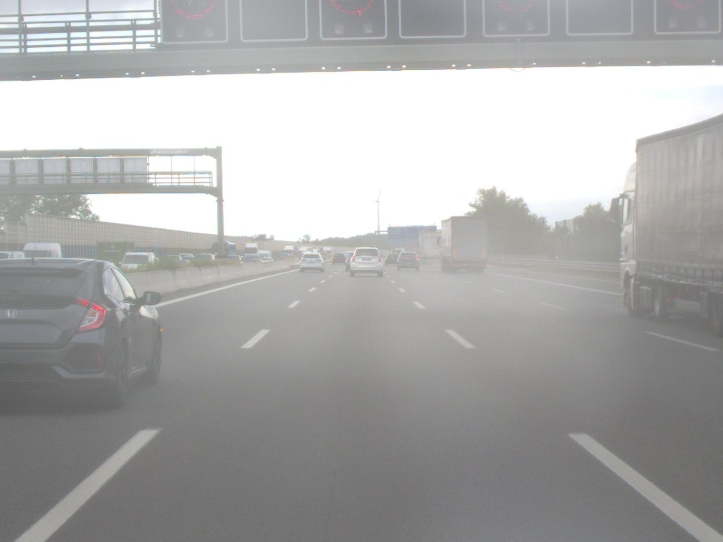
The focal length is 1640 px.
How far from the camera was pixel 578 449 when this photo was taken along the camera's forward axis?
12607 mm

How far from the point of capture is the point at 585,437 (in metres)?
13.7

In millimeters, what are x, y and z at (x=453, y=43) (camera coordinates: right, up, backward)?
(2048, 5035, -36411)

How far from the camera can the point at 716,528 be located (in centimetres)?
917

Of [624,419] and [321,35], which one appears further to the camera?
[321,35]

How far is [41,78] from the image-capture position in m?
37.6

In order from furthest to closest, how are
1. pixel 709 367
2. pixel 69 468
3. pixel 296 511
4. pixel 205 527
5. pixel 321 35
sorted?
pixel 321 35
pixel 709 367
pixel 69 468
pixel 296 511
pixel 205 527

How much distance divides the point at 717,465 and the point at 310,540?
167 inches

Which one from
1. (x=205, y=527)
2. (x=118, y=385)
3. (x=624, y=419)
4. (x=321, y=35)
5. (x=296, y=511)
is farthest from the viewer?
(x=321, y=35)

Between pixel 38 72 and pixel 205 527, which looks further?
pixel 38 72

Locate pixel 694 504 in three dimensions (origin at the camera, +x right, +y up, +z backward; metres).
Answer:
(2.04, -1.42, -10.01)

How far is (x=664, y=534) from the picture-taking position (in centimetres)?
896

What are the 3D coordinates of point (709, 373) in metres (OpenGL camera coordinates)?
(4.44, -1.30, -20.86)

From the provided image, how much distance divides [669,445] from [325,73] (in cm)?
2563

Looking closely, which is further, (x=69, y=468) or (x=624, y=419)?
(x=624, y=419)

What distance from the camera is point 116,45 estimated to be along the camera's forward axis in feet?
120

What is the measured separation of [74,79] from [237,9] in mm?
4428

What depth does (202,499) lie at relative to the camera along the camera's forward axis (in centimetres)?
1000

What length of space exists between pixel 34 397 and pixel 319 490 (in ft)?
11.7

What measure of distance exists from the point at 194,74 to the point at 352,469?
27.1m

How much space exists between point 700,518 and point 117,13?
28.9 m

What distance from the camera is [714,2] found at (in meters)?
36.0

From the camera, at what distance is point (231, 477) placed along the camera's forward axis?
432 inches
